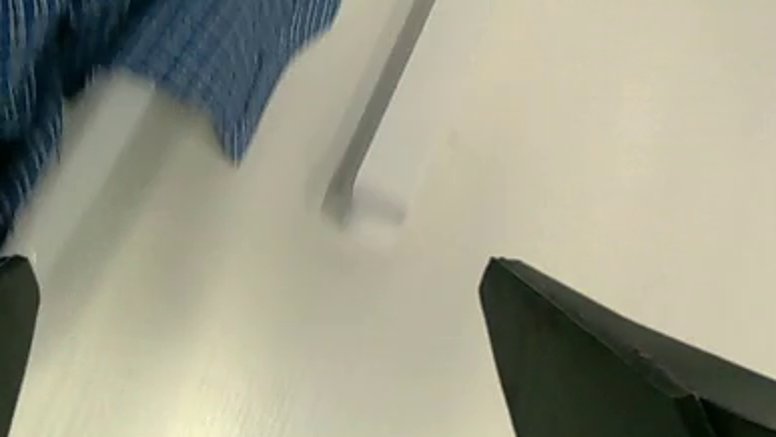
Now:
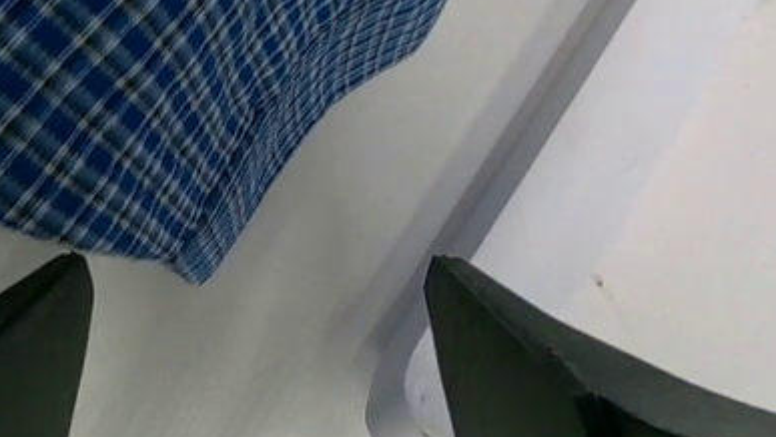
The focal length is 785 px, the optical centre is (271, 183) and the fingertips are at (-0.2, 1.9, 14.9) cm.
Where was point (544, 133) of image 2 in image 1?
[404, 65]
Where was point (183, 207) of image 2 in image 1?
[230, 124]
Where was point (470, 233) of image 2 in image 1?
[373, 124]
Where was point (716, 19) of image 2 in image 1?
out of view
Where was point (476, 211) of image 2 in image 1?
[374, 112]
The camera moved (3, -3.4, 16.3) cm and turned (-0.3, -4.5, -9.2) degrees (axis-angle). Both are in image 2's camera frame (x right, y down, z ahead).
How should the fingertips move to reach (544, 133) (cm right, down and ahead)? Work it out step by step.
Match in image 1: (404, 65)
Lens distortion: small
Corrected for the turn = (404, 65) rotated by (0.3, 4.5, 9.2) degrees = (486, 87)
Shift in x = 486 − 544 = -58 px
Pixels from centre = 486 − 271 = 215 px
Depth = (focal length × move right − pixels from centre × move ahead) / shift = (785 × 3 − 215 × 16.3) / (-58) = (2355 − 3504.5) / (-58) = -1149.5 / (-58) = 19.8 cm
Right of the camera = (x − centre x) × depth / focal length = (544 − 271) × 19.8 / 785 = 6.9 cm
Down from the camera = (y − centre y) × depth / focal length = (133 − 183) × 19.8 / 785 = -1.3 cm
Offset = (right, down, depth) − fingertips = (6.9, -1.3, 19.8) − (-0.2, 1.9, 14.9) = (7.1, -3.2, 4.9) cm
Is that point where the fingertips would close? no
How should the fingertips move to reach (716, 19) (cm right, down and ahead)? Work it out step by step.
Match in image 1: out of view, so can't triangulate
Estimated depth ≈ 20.9 cm
Right of the camera ≈ 12.0 cm
Down from the camera ≈ -4.4 cm
Offset = (right, down, depth) − fingertips = (12.0, -4.4, 20.9) − (-0.2, 1.9, 14.9) = (12.2, -6.3, 6.0) cm
Is that point where the fingertips would close? no
